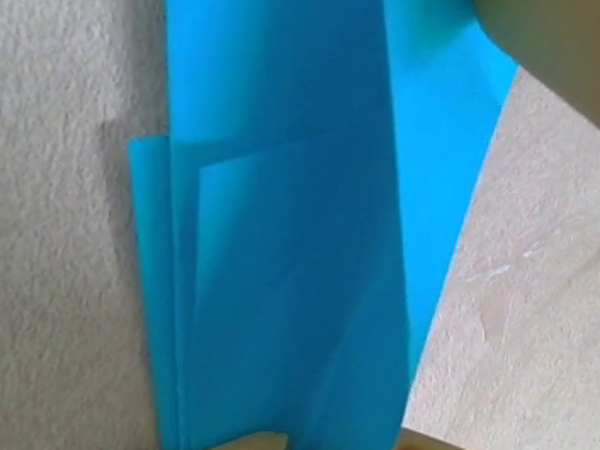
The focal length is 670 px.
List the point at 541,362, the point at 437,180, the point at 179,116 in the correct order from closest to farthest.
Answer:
1. the point at 179,116
2. the point at 437,180
3. the point at 541,362

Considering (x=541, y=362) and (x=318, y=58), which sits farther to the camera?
(x=541, y=362)

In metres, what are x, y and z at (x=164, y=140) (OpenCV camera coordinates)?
(-0.016, -0.010, 0.077)

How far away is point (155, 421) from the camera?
3.31 inches

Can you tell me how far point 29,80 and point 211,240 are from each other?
0.027m

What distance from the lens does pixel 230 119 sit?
0.260ft

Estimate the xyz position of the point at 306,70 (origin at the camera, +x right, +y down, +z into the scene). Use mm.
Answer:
(1, -19, 81)

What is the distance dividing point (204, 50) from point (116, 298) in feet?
0.101

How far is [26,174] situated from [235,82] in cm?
2.6

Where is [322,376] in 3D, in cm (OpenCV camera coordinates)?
(0.3, 2.0, 8.7)

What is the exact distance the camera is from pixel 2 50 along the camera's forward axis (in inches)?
2.65

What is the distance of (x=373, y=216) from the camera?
3.38 inches

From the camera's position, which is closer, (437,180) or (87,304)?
(87,304)

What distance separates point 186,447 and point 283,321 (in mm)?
20

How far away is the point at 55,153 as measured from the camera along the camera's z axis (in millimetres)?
72

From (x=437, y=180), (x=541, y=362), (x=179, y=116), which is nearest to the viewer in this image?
(x=179, y=116)

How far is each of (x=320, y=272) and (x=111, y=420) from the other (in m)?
0.031

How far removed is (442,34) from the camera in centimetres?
8.9

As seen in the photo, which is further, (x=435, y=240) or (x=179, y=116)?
(x=435, y=240)

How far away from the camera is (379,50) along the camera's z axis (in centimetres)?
8.4

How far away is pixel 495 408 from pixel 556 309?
23 mm

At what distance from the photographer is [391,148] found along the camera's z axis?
0.086 metres

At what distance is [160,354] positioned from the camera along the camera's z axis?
0.081 m
